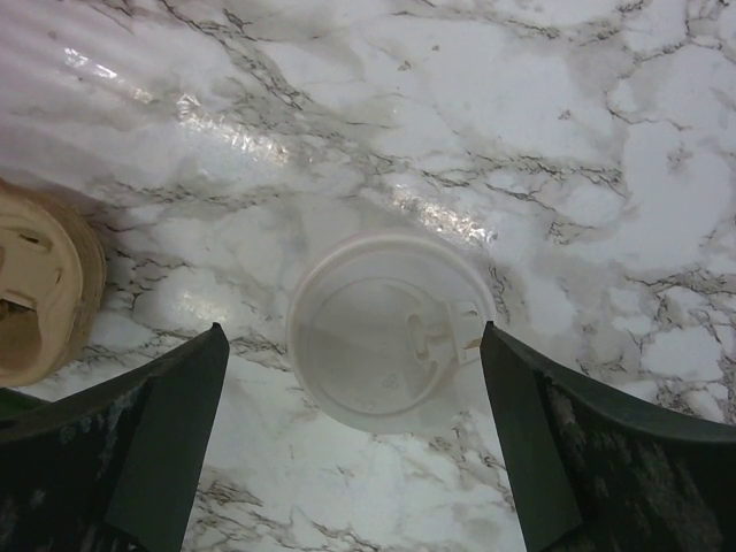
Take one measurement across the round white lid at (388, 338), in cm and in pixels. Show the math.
Real size: about 8.6 cm
Edges: (379, 433), (399, 230)
Size in the image = sqrt((399 - 379)^2 + (433 - 230)^2) = 204 px
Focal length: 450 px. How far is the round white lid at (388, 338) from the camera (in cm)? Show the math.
Depth = focal length * real size / size in the image = 450 * 8.6 / 204 = 19.0 cm
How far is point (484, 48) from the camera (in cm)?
26.9
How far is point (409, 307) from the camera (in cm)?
17.8
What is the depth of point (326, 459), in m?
0.321
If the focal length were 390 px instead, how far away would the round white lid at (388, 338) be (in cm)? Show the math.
Depth = focal length * real size / size in the image = 390 * 8.6 / 204 = 16.4 cm
